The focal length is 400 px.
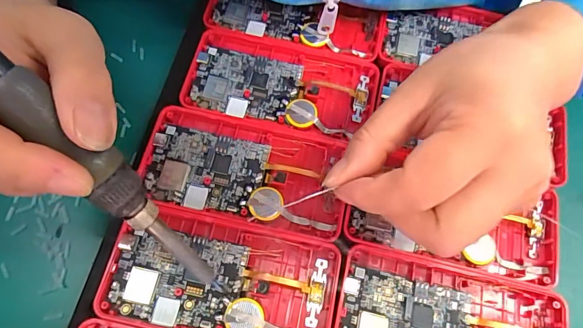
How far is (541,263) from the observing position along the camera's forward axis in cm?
23.3

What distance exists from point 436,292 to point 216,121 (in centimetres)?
16.1

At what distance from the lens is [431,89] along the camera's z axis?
0.170 meters

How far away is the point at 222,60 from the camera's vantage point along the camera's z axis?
267 mm

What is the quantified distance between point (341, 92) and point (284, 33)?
59 mm

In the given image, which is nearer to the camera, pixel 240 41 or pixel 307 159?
pixel 307 159

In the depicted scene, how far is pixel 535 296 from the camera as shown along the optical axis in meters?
0.222

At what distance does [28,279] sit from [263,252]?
0.440 feet

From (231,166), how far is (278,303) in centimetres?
8.2

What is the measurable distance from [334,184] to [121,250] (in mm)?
124

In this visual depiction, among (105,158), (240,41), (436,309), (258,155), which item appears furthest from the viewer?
(240,41)

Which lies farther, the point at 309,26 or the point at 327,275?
the point at 309,26

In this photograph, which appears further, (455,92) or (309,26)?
(309,26)

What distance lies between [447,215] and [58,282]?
21.1 cm

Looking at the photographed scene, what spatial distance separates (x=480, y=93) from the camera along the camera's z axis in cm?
15.0

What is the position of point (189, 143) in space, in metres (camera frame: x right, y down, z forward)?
(-0.062, -0.013, 0.243)

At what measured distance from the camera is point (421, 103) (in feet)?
0.564

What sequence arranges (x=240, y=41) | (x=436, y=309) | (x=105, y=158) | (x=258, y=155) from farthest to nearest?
1. (x=240, y=41)
2. (x=258, y=155)
3. (x=436, y=309)
4. (x=105, y=158)

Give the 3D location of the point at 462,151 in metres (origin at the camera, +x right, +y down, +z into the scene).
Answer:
(0.062, -0.004, 0.145)

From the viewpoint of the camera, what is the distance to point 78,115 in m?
0.134

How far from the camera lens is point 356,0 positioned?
24.6 cm

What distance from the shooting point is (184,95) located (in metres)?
0.254

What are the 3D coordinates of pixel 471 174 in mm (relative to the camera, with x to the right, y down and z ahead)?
(66, 4, 147)
